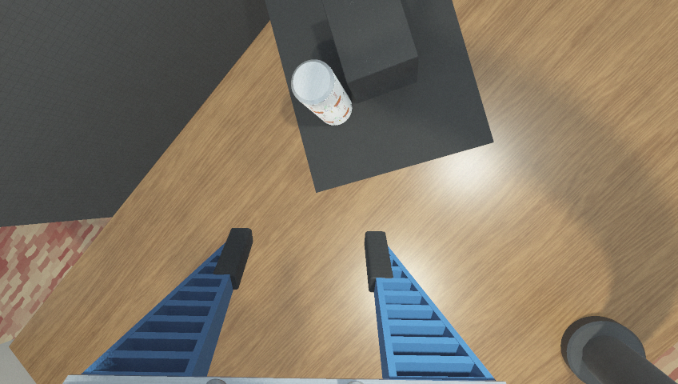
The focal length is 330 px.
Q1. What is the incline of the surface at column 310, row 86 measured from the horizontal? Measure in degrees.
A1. 0

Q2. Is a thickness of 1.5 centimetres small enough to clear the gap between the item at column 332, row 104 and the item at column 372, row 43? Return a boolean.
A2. False

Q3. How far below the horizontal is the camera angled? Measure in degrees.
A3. 78

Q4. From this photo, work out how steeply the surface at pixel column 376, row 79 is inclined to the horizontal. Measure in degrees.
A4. 90

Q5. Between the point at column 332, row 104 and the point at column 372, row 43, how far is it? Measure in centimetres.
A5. 8.9

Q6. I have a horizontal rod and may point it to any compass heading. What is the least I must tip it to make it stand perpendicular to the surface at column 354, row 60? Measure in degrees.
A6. 90

